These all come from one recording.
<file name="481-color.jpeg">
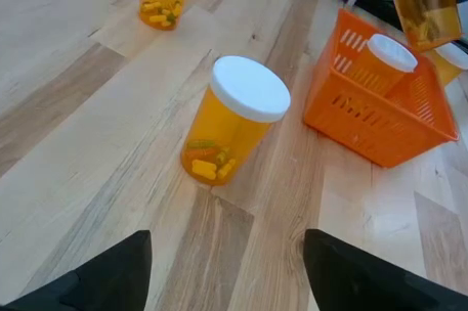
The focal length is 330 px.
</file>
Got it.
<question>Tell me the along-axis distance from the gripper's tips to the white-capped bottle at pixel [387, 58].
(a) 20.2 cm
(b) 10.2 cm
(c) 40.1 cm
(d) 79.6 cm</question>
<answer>(a)</answer>
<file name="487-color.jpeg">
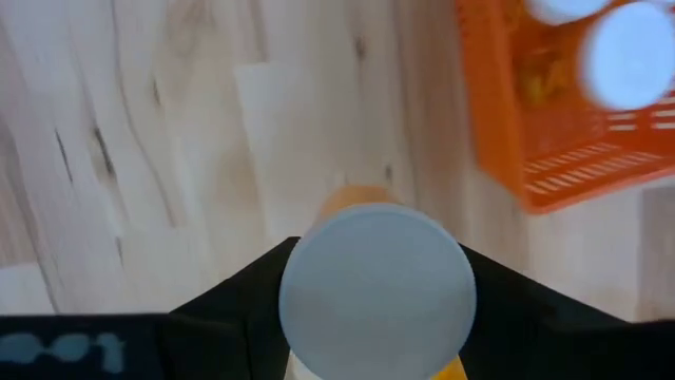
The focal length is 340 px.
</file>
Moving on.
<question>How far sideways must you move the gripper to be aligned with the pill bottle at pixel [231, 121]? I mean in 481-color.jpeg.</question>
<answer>Right: 0.5 cm.</answer>
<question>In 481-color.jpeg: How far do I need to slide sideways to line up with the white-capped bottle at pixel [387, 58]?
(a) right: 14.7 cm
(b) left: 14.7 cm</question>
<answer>(a)</answer>
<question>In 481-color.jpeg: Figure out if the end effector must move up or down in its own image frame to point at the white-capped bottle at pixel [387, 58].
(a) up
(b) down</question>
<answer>(a)</answer>
